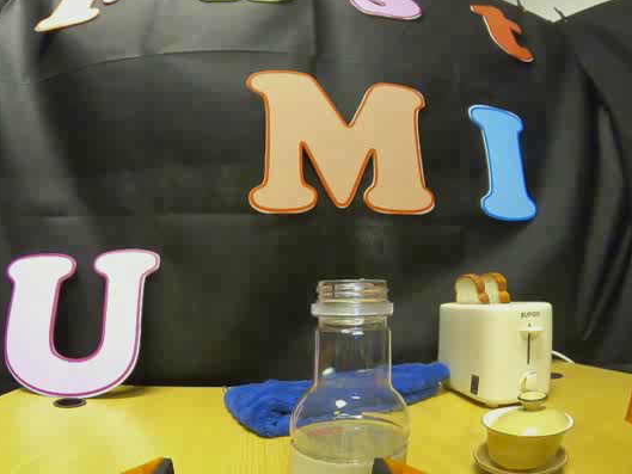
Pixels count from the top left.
Between point 336,438 and point 556,357, the more distant from the lens is point 556,357.
In camera coordinates, point 190,242 has a depth of 0.596 m.
Point 356,185 sits 0.654 m from the camera.
